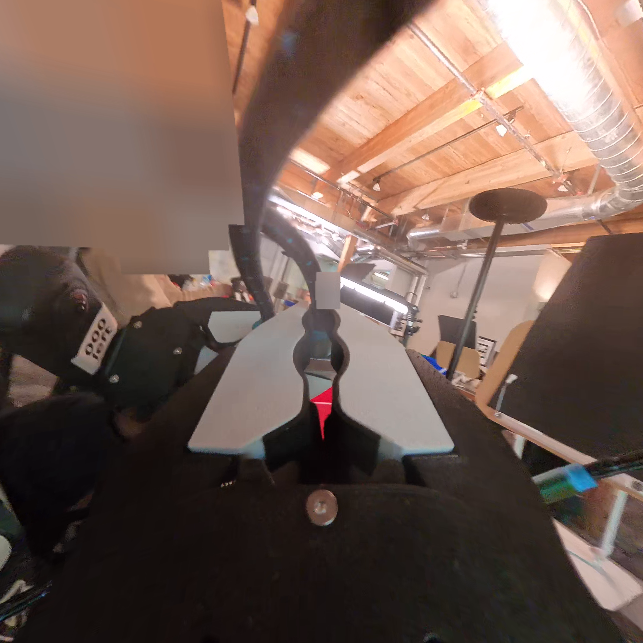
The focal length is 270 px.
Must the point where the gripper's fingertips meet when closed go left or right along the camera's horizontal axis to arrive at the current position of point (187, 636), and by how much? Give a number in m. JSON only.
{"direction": "left", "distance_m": 0.018}

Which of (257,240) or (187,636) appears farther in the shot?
(257,240)

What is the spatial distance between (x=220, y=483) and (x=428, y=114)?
3.67 metres

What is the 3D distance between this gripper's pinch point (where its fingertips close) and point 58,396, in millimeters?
317

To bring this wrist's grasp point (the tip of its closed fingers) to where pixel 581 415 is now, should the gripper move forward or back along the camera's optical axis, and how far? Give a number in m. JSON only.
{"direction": "forward", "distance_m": 0.301}

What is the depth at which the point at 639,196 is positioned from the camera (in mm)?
2239

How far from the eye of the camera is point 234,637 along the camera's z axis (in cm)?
3.7

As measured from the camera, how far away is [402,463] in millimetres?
62

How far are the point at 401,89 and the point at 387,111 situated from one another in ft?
1.11

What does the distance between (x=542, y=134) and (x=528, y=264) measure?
230.4cm

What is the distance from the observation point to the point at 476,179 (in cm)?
360.4

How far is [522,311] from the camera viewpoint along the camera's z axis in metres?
4.51

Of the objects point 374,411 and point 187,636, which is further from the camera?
point 374,411

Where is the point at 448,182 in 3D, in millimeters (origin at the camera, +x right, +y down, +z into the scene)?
(1904, -2084, 4041)

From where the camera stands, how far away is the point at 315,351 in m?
0.16

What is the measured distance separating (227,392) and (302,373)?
35mm

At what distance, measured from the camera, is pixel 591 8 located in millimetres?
1644

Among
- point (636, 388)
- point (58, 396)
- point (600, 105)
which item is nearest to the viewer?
point (58, 396)

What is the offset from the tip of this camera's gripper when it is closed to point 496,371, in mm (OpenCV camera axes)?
(386, 118, 450)

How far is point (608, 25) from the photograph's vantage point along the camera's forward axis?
1.63 metres

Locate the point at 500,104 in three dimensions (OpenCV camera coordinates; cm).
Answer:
(180.2, -218.3, 271.5)

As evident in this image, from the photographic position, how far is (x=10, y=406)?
277mm

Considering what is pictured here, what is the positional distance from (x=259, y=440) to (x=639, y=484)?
55.9 centimetres

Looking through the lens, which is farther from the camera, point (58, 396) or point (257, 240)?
point (58, 396)

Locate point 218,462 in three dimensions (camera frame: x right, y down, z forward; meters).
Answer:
(-0.023, 0.032, 0.061)

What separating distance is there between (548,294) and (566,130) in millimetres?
2816

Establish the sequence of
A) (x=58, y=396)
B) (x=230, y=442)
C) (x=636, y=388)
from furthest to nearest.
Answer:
(x=636, y=388) → (x=58, y=396) → (x=230, y=442)
